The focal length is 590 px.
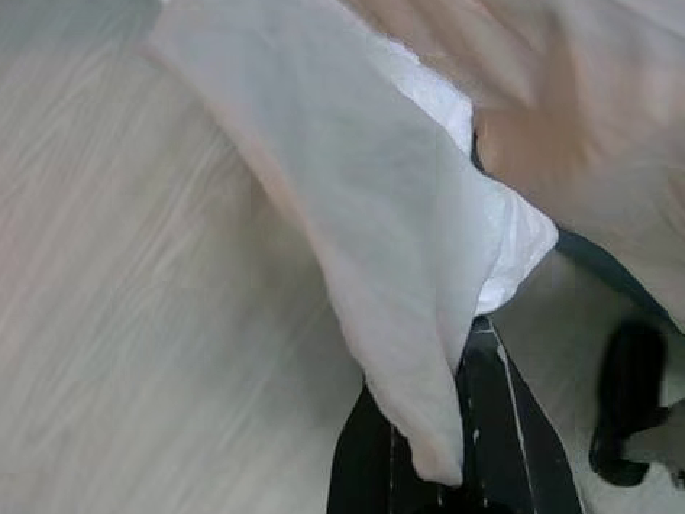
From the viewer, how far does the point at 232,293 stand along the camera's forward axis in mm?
662

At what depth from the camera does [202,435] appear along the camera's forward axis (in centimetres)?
67.4

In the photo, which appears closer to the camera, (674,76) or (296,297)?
(674,76)

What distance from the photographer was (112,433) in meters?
0.684

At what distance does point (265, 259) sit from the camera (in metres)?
0.661

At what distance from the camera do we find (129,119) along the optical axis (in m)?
0.653

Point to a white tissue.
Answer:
[359,220]

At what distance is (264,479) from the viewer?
68.1 centimetres

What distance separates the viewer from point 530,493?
0.063 m

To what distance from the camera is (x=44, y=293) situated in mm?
671

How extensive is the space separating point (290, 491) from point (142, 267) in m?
0.305

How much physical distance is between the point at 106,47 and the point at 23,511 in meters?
0.526

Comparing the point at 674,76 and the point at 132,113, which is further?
the point at 132,113

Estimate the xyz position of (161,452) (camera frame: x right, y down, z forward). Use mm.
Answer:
(-203, 222, 684)

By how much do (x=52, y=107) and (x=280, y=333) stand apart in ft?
1.120

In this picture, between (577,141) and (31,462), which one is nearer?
(577,141)

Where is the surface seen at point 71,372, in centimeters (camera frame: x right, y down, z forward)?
(-29.8, 12.9, 67.8)

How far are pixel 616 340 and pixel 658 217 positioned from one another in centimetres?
37.3
